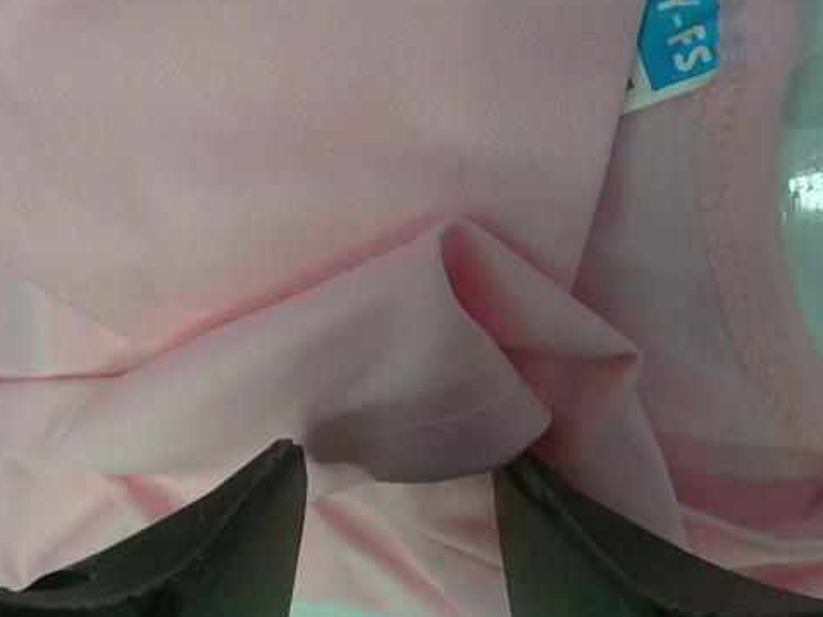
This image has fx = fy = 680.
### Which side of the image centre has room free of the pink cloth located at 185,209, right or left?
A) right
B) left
A)

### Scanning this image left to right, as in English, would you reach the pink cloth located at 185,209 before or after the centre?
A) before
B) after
A)

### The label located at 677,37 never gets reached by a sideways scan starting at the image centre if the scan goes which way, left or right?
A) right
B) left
B)

